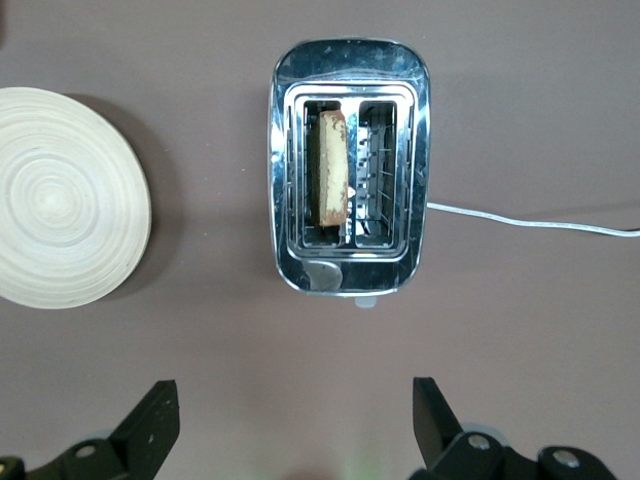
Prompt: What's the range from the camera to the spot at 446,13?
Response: 51.3 cm

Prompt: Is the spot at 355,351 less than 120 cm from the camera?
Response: Yes

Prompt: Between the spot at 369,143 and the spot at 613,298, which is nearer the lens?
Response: The spot at 369,143

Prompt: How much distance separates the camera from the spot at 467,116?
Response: 53.9 cm

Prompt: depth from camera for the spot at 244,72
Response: 53.5 cm

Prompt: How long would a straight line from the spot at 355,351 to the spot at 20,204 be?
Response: 53.7 cm

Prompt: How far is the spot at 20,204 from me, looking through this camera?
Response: 56.8 cm

